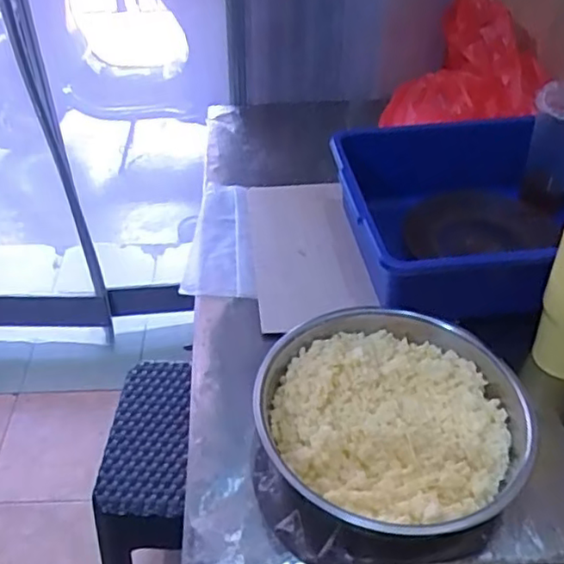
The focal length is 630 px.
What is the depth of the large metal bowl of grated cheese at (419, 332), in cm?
63.5
